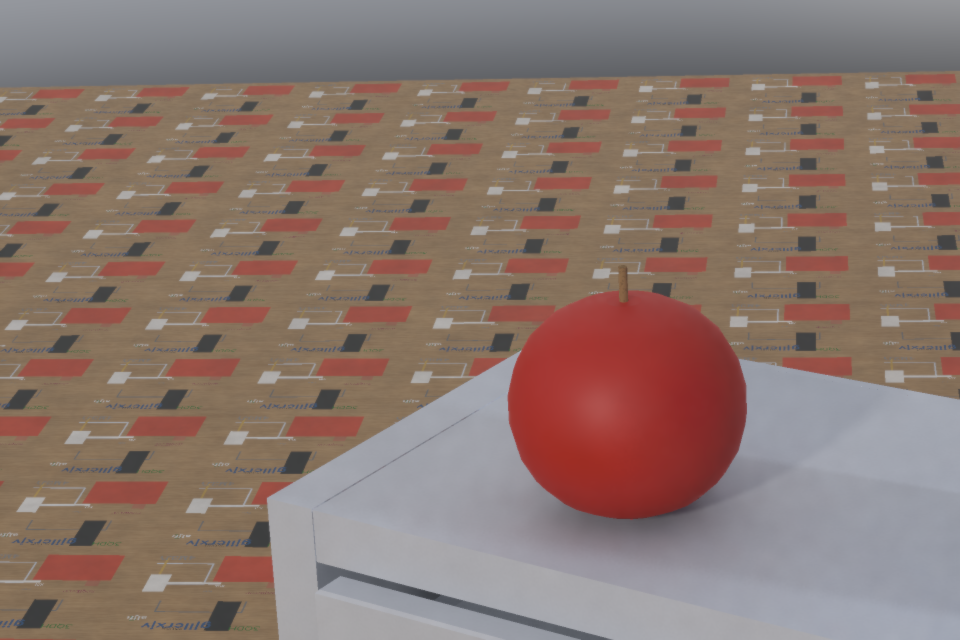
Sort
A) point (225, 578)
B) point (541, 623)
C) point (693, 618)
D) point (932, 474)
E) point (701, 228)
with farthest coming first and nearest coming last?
point (701, 228)
point (225, 578)
point (541, 623)
point (932, 474)
point (693, 618)

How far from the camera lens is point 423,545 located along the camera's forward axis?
0.715m

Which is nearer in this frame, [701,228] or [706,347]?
[706,347]

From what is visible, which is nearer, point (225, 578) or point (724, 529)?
point (724, 529)

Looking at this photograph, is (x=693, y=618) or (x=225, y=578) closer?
(x=693, y=618)

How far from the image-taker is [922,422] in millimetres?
774

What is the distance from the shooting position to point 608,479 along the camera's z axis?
2.266 ft

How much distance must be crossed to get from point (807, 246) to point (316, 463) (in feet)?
3.668

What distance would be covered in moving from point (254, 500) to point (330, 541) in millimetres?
2612

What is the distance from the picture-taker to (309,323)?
12.987ft

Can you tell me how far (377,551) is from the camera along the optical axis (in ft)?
2.382

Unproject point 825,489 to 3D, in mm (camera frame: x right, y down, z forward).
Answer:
(100, 49, 731)

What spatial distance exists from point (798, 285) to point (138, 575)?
133.0 centimetres

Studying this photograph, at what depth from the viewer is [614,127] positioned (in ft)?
16.133

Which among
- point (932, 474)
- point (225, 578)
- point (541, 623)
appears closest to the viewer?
point (932, 474)

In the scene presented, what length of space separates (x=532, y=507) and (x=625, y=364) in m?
0.065

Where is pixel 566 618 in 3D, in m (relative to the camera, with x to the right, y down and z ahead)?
(0.024, 0.082, 0.693)

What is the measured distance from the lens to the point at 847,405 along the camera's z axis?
790mm

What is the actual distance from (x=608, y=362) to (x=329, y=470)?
11.4 cm

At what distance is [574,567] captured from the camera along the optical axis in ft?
2.267

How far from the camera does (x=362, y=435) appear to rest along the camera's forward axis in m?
3.519

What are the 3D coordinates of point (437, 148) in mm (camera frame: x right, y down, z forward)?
(-81, -329, 4843)

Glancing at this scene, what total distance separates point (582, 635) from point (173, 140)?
422.2cm
